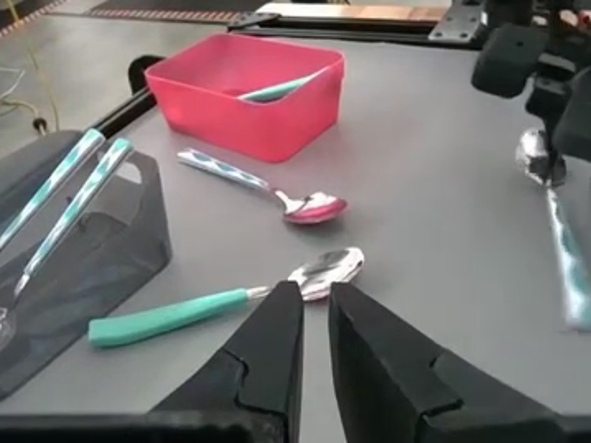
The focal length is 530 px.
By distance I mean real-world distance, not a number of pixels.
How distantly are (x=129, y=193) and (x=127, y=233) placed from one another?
0.057 metres

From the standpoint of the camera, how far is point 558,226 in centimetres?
39.6

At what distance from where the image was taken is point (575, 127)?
330 mm

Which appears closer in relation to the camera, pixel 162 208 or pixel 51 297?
pixel 51 297

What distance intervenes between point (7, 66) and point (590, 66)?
11.987ft

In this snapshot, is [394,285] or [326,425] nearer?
[326,425]

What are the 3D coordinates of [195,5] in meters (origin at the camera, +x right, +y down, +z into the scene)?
(-0.722, -1.543, 3.744)

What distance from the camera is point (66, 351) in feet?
1.170

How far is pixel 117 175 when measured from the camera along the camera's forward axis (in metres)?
0.409

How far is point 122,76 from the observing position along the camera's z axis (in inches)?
116.27

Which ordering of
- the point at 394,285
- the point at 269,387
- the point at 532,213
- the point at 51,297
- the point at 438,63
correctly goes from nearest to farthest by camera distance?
1. the point at 269,387
2. the point at 51,297
3. the point at 394,285
4. the point at 532,213
5. the point at 438,63

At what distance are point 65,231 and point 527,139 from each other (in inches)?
14.55

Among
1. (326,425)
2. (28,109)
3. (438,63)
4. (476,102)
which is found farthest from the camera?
(28,109)

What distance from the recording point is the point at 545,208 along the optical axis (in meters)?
0.417

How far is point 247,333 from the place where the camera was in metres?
0.080

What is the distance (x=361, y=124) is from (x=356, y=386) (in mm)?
484

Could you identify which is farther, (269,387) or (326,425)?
(326,425)

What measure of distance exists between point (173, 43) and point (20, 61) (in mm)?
1027

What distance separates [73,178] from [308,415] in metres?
0.254

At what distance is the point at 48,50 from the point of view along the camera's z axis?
11.260 feet

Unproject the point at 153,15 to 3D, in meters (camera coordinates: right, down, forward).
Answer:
(-1.009, -1.461, 3.699)

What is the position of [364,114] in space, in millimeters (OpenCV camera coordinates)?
(71, -112, 560)

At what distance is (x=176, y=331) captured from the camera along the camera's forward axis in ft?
1.179
